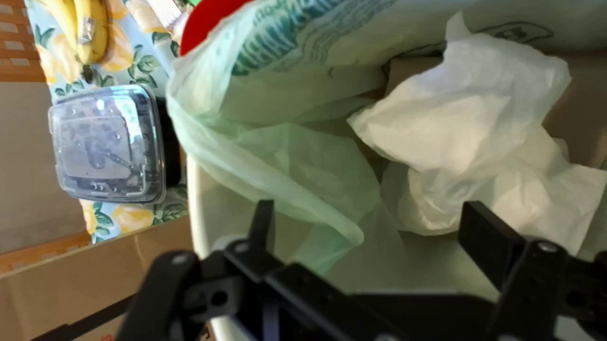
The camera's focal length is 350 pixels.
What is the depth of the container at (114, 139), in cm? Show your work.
Actual size ~ 15.0 cm
Edge pixels: (107, 87), (123, 202)
Size in pixels = sqrt((123 - 107)**2 + (202 - 87)**2) = 116 px
Depth = focal length * actual size / size in pixels = 350 * 15.0 / 116 = 45.3 cm
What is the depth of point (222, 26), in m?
0.150
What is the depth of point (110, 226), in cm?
57.1
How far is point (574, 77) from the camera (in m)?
0.233
